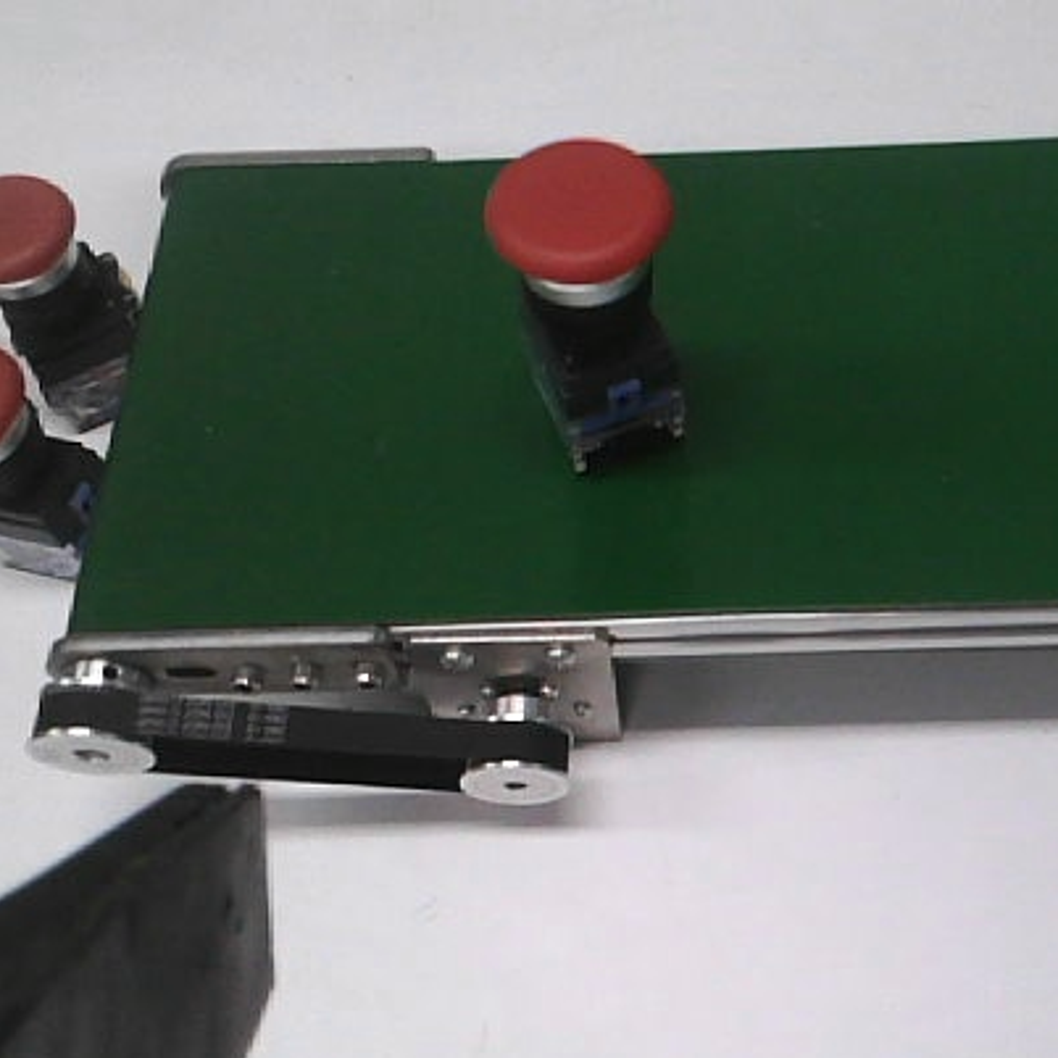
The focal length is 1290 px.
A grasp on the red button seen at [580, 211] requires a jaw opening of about 3.8 cm.
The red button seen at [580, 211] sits 26.3 cm from the camera.
